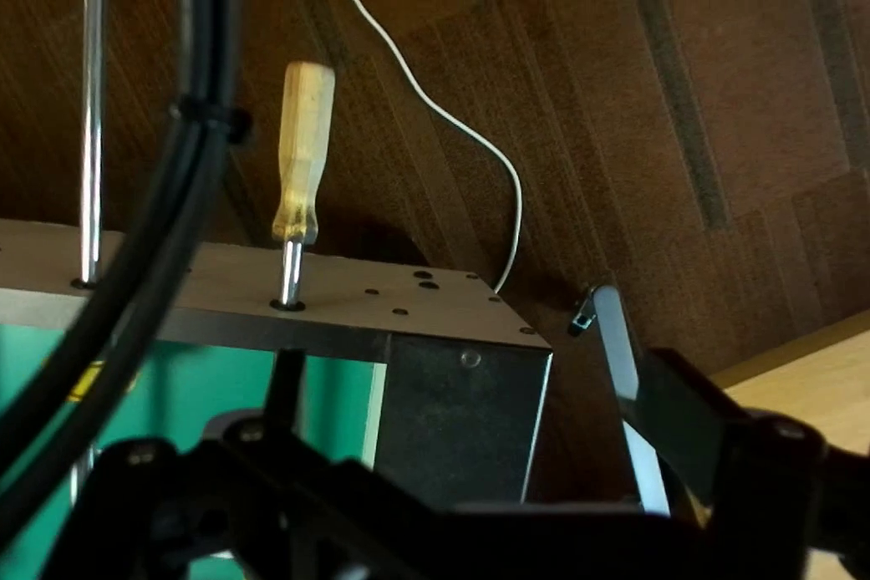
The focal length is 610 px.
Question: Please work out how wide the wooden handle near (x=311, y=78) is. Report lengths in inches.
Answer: Approx. 1.3 inches

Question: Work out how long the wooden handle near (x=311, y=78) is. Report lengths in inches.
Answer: Approx. 4.8 inches

